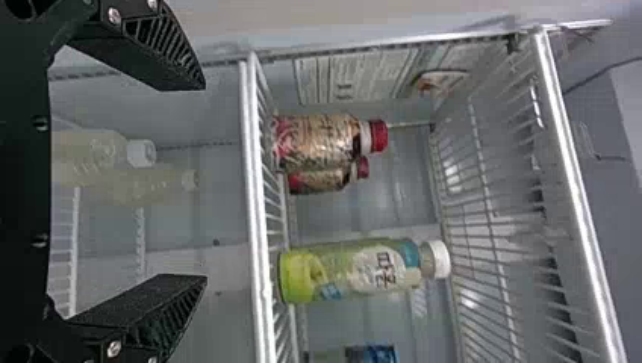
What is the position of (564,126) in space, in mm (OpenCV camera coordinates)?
(211, -48, 289)

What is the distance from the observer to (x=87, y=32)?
0.111 meters

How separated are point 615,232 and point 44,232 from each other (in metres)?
0.599

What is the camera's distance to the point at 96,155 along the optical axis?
331 mm

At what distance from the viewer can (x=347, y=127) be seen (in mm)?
346

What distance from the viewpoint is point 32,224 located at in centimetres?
8.3

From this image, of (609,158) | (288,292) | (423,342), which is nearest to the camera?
(288,292)

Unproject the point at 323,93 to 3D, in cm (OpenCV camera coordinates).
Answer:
(-0.4, -11.9, 44.8)

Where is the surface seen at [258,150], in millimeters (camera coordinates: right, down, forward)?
(-60, -26, 293)

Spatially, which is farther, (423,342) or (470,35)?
(423,342)

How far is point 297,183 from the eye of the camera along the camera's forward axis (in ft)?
1.606

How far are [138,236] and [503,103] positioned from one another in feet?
2.048

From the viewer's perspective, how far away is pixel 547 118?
304 mm

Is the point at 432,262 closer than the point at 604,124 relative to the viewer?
Yes

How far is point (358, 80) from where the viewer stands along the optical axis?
422 mm

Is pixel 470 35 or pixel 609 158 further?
pixel 609 158

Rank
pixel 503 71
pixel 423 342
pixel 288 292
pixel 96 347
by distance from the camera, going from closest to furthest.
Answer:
pixel 96 347, pixel 288 292, pixel 503 71, pixel 423 342

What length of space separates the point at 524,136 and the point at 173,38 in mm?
376

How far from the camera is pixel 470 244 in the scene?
522 mm

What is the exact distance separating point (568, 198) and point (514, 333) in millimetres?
214

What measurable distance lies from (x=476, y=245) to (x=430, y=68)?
27.4cm

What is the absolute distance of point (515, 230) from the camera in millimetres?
416

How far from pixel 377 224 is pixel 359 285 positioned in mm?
313
